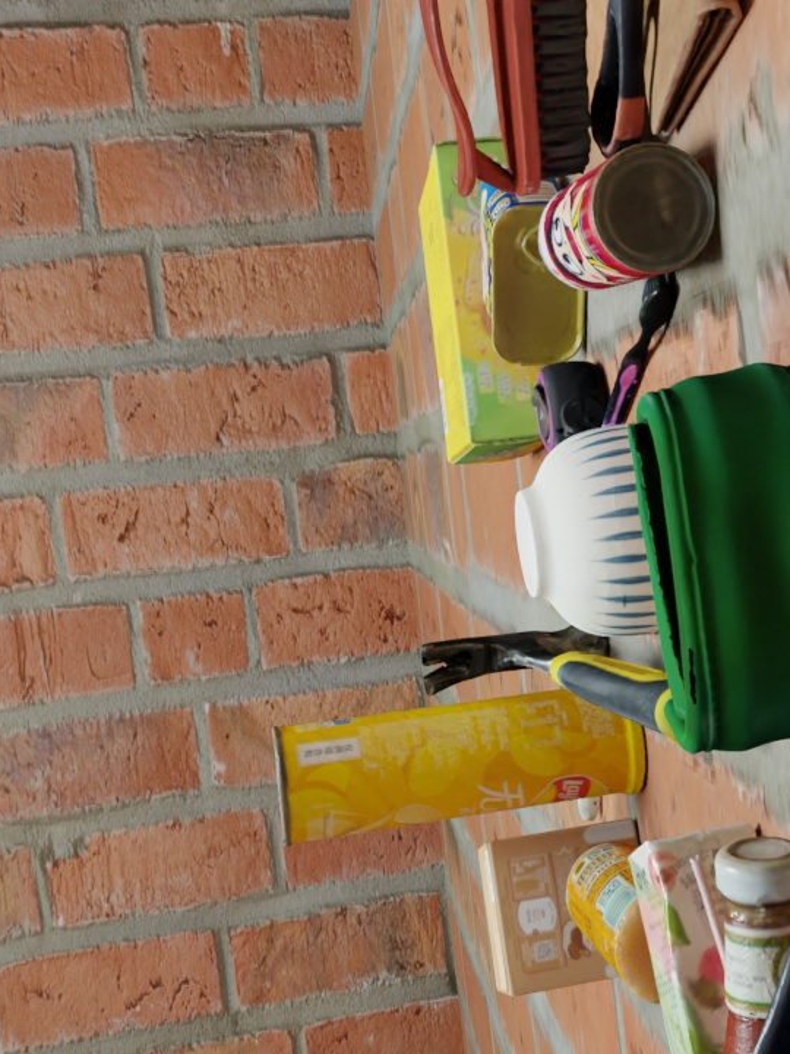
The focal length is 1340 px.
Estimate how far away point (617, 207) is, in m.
0.582
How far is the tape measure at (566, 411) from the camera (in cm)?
80.0
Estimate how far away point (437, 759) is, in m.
0.759
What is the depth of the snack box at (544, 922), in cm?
85.0
